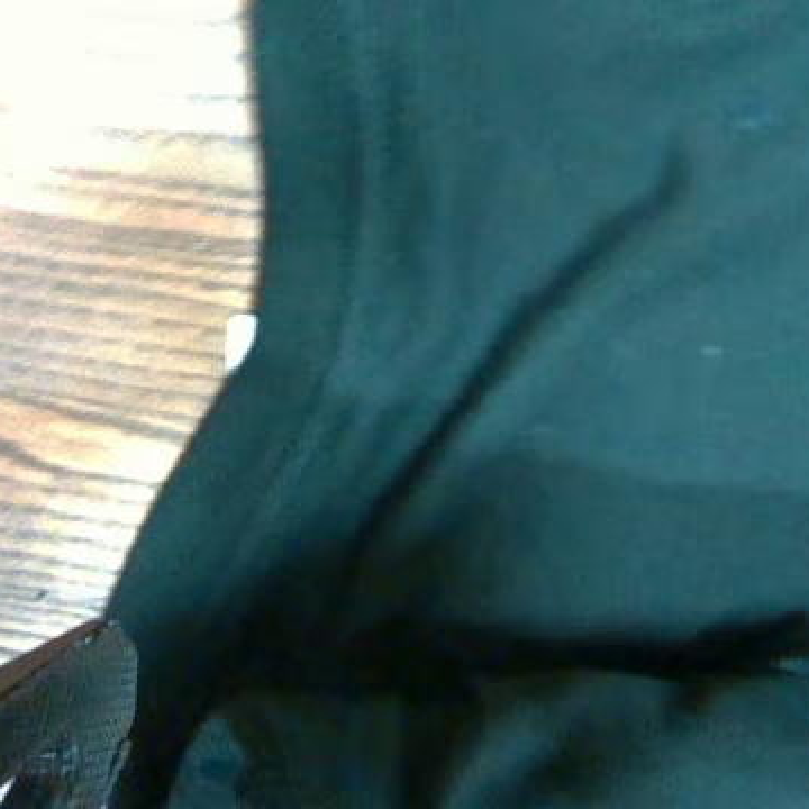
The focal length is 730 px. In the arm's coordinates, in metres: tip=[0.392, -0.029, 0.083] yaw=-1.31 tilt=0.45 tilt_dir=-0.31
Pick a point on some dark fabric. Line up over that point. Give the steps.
Dark fabric: at (713, 392)
Going straight down, the gripper lands at: (391, 517)
Gap right in the picture ≈ 0.087 m
Gap up in the picture ≈ 0.031 m
Picture right, in the arm's axes = (cos(yaw), sin(yaw)) = (cos(-1.31), sin(-1.31)) = (0.258, -0.966)
Picture up, in the arm's axes = (-sin(yaw), cos(yaw)) = (0.966, 0.258)
Move = gap right · picture right + gap up · picture up = 0.087 · (0.258, -0.966) + 0.031 · (0.966, 0.258) = (0.052, -0.076) m
Target = tip + move = (0.392, -0.029) + (0.052, -0.076) = (0.444, -0.105) m
Distance to move = √(0.052² + (-0.076)²) = 0.092 m
Lined up before the move (within 0.02 m)? 0.092 ≥ 0.02, so no
